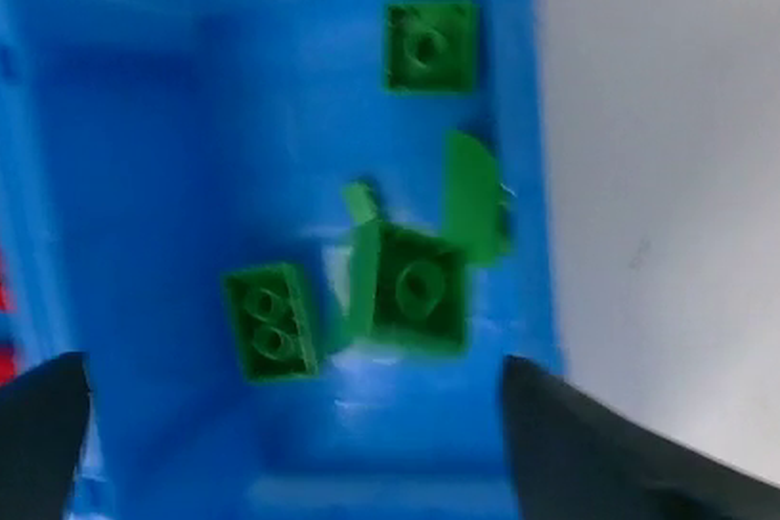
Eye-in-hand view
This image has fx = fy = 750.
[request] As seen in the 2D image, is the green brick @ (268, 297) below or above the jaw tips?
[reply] Above.
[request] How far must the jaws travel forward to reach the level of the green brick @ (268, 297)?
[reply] 4.5 in.
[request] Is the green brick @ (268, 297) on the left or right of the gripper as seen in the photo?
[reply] Left.
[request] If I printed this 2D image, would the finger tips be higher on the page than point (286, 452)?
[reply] Yes.
